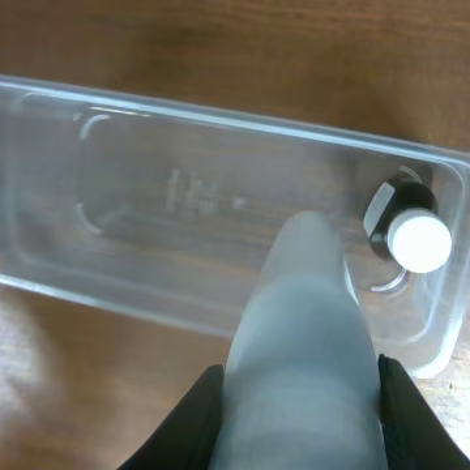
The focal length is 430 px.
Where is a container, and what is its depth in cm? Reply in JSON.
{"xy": [132, 193], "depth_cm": 36.0}
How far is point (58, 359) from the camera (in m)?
0.41
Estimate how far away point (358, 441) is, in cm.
7.1
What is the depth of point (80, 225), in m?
0.37
